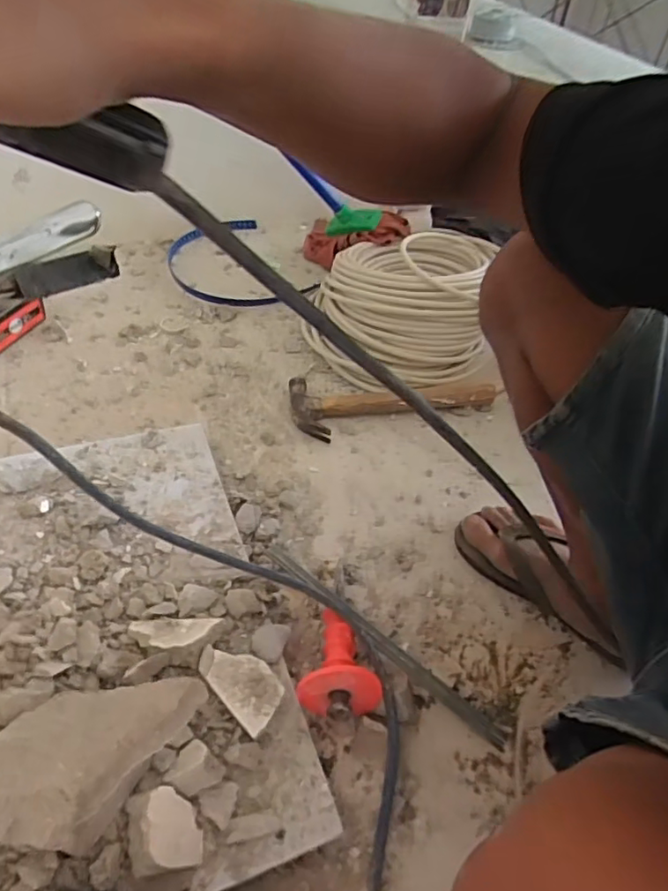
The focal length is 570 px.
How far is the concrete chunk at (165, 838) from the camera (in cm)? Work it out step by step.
Edges: (164, 786), (164, 873)
Physical size across the view ≈ 6.6 cm
Size in the image = 873 - 786 = 87 px
Depth = focal length · physical size / size in the image = 570 · 6.6 / 87 = 43.2 cm
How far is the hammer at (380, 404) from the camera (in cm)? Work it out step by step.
Edges: (288, 394), (494, 402)
Physical size across the view ≈ 30.5 cm
Size in the image = √((494 - 288)² + (402 - 394)²) = 206 px
Depth = focal length · physical size / size in the image = 570 · 30.5 / 206 = 84.4 cm
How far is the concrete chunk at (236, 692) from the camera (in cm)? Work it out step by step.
Edges: (209, 645), (270, 721)
Physical size across the view ≈ 8.9 cm
Size in the image = √((270 - 209)² + (721 - 645)²) = 97 px
Depth = focal length · physical size / size in the image = 570 · 8.9 / 97 = 52.3 cm
